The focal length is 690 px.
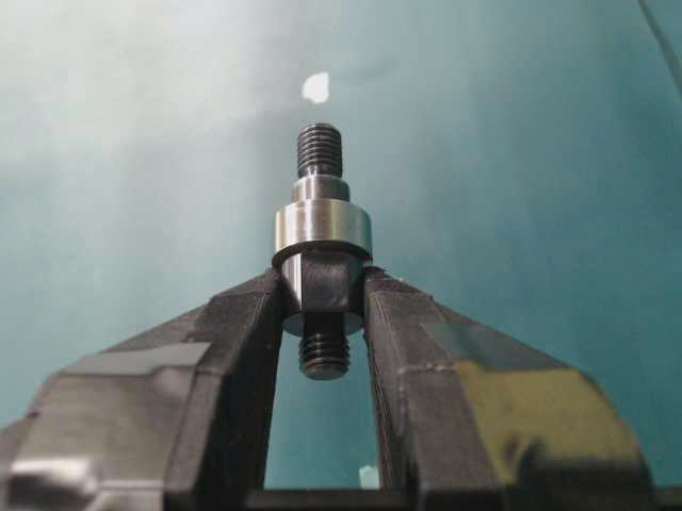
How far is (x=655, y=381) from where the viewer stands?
9.68 inches

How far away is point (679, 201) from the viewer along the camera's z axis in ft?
0.91

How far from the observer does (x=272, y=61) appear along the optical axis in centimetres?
33.3

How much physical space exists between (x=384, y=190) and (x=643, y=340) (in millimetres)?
117

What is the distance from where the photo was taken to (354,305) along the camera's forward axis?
0.15m

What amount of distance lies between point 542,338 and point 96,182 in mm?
204

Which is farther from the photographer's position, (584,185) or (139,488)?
(584,185)

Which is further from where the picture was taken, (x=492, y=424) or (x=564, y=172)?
(x=564, y=172)

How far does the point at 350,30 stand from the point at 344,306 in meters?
0.22

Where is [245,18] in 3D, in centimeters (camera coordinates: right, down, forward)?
(-4.6, -12.4, 34.8)

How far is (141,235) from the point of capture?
0.30m

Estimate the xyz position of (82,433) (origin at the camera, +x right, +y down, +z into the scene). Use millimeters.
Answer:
(-25, 17, 69)

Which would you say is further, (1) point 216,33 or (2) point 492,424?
(1) point 216,33

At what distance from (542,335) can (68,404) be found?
8.37 inches

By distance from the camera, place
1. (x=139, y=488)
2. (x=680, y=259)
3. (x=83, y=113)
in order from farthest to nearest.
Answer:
(x=83, y=113) → (x=680, y=259) → (x=139, y=488)

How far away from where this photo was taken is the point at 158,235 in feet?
0.97

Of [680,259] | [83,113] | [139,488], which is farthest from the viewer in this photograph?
[83,113]

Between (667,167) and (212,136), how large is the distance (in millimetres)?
197

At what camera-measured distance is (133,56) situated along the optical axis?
34.5 cm

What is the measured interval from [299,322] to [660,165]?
200mm

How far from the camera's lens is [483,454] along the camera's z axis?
68 mm

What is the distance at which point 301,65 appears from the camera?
33.0cm

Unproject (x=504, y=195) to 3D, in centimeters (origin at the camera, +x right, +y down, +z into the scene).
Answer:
(7.0, -2.9, 28.7)
